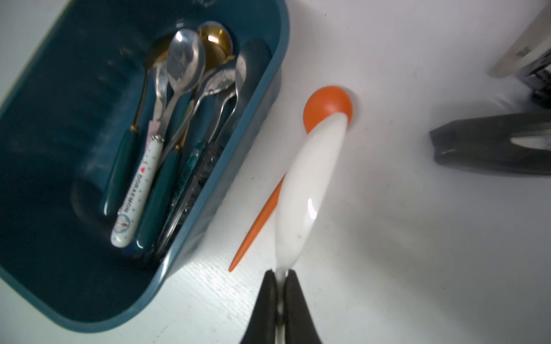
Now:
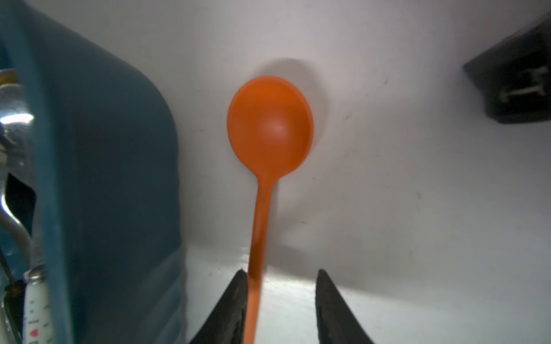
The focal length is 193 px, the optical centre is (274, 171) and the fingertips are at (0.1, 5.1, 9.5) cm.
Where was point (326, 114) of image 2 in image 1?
[356, 123]
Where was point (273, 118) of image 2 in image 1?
[331, 104]
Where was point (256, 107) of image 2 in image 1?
[326, 99]
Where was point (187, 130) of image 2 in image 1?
[282, 97]
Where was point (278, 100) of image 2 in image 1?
[337, 97]
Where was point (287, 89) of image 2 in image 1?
[344, 95]
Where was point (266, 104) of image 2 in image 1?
[332, 100]
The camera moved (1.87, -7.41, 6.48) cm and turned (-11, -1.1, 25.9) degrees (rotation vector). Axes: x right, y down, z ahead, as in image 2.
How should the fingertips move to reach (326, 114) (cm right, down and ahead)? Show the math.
In image 1: (356, 123)
Lens distortion: small
Corrected for the turn = (356, 123) rotated by (11, 1.1, -25.9) degrees = (327, 46)
Disparity in y = 46 - 114 = -68 px
Pixels from centre = 46 - 171 = -125 px
Depth = (focal length · move down - pixels from centre · move ahead) / disparity = (193 · (-7.41) - (-125) · 6.48) / (-68) = (-1430.13 - (-810)) / (-68) = -620.13 / (-68) = 9.1 cm
Right of the camera ≈ 2.4 cm
Down from the camera ≈ -2.5 cm
Offset = (right, down, depth) - fingertips = (2.4, -2.5, 9.1) - (0.1, 5.1, 9.5) = (2.3, -7.6, -0.4) cm
Would closing now pinch that exact spot? no
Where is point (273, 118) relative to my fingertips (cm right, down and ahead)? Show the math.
In image 1: (331, 104)
Lens distortion: small
Corrected for the turn = (331, 104) rotated by (11, 1.1, -25.9) degrees = (293, 38)
Disparity in y = 38 - 118 = -80 px
Pixels from centre = 38 - 171 = -133 px
Depth = (focal length · move down - pixels from centre · move ahead) / disparity = (193 · (-7.41) - (-133) · 6.48) / (-80) = (-1430.13 - (-861.84)) / (-80) = -568.29 / (-80) = 7.1 cm
Right of the camera ≈ 0.0 cm
Down from the camera ≈ -1.8 cm
Offset = (right, down, depth) - fingertips = (0.0, -1.8, 7.1) - (0.1, 5.1, 9.5) = (-0.1, -6.9, -2.4) cm
Would closing now pinch that exact spot? no
